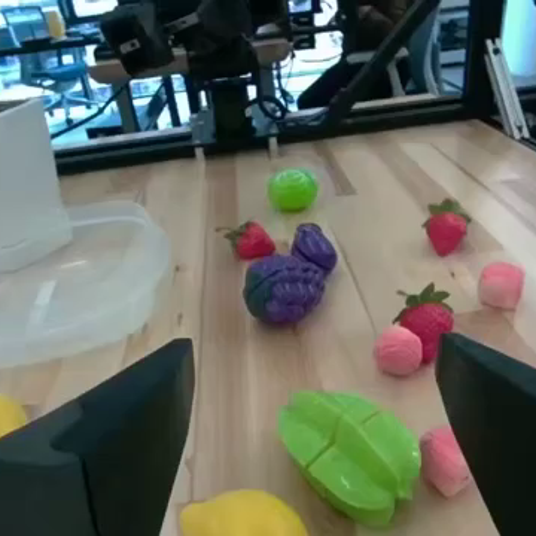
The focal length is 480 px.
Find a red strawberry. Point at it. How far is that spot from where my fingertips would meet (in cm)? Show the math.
Where the fingertips would meet: pixel (312, 357), depth ~ 11.0 cm
Red strawberry: pixel (428, 319), depth ~ 29.8 cm
Ahead = object depth - fingertip depth = 29.8 - 11.0 = 18.8 cm
Right of the fingertips ~ 8.9 cm
Down from the fingertips ~ 0.9 cm
Total distance = sqrt(ahead**2 + right**2 + down**2) = sqrt(18.8**2 + 8.9**2 + 0.9**2) = 20.8 cm
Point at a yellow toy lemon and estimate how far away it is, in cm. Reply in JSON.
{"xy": [244, 512], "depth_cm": 19.0}
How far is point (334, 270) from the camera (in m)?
0.402
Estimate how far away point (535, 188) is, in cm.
49.5
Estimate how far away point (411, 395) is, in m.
0.280
